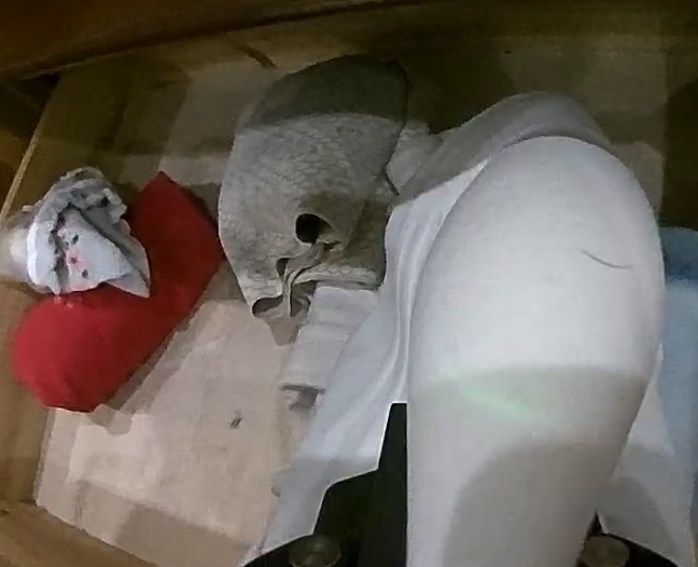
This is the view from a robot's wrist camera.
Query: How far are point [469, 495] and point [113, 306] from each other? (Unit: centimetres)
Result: That's roughly 26.2 centimetres.
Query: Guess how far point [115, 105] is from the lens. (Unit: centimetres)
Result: About 38.5 centimetres.
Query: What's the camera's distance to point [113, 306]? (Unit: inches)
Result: It's 12.0 inches away.
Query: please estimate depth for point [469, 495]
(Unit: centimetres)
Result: It's roughly 7.7 centimetres from the lens.
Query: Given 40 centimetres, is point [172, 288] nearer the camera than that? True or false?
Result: true
